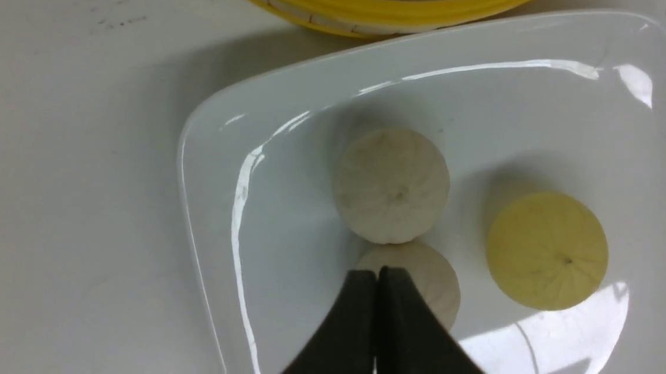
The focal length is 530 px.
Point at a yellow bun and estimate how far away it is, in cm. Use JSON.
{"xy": [546, 246], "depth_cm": 22.7}
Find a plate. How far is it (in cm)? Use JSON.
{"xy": [541, 95], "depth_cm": 25.2}
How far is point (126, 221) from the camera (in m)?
0.25
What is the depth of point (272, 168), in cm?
24.5
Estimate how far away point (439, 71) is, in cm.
24.4
